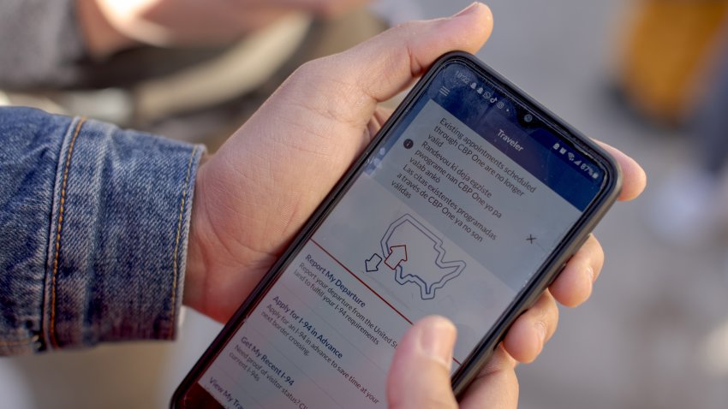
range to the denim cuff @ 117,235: 387 mm
